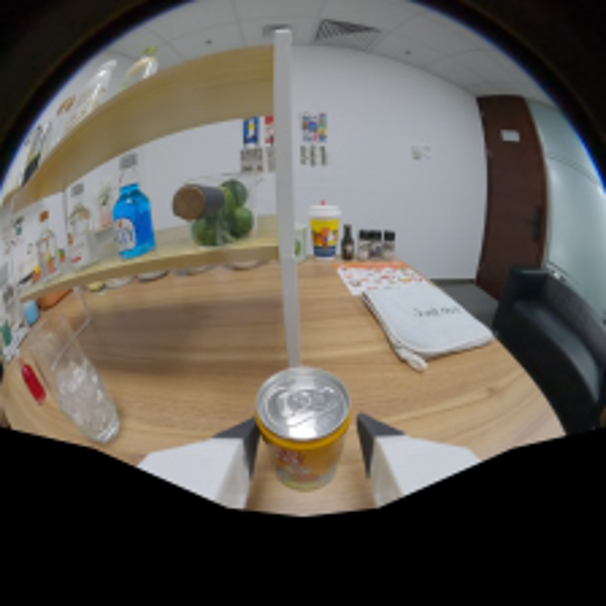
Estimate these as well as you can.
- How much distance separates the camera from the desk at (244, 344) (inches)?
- 12.5 in.
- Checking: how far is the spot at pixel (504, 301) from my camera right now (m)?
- 1.288 m.
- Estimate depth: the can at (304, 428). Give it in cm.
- 10.6 cm.
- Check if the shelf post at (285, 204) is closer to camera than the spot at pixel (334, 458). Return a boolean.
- False
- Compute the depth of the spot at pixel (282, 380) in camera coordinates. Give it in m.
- 0.136 m.
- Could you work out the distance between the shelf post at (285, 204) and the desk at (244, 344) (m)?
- 0.223 m.
